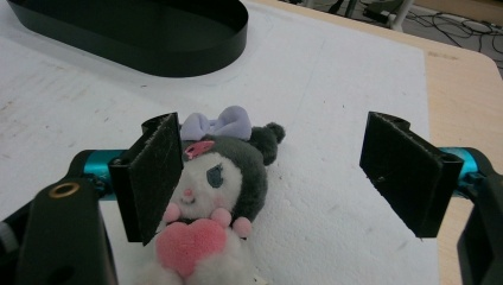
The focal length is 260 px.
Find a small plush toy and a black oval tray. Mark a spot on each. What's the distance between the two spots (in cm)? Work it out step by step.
Small plush toy: pixel (217, 200), depth ≈ 12.9 cm
Black oval tray: pixel (172, 38), depth ≈ 30.3 cm
Offset in the image plane ≈ 16.9 cm
Depth offset = 30.3 − 12.9 = 17.4 cm
Total distance = √(offset in the image plane² + depth offset²) = √(16.9² + 17.4²) = 24.3 cm
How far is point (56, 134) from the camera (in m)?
0.204
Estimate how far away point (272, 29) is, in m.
0.336
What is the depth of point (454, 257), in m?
0.170
